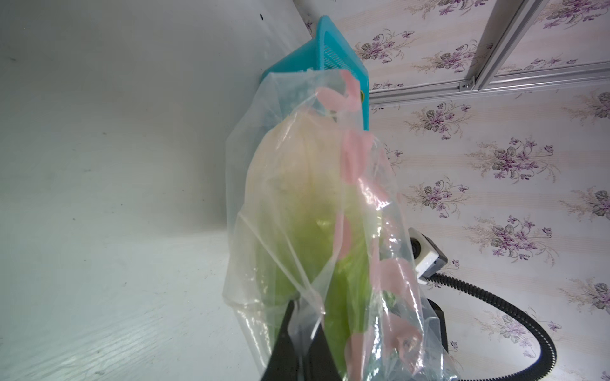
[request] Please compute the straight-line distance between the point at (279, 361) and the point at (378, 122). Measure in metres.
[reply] approximately 0.818 m
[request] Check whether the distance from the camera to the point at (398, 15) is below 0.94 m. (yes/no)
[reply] yes
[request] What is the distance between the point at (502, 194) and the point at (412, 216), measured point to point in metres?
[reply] approximately 0.248 m
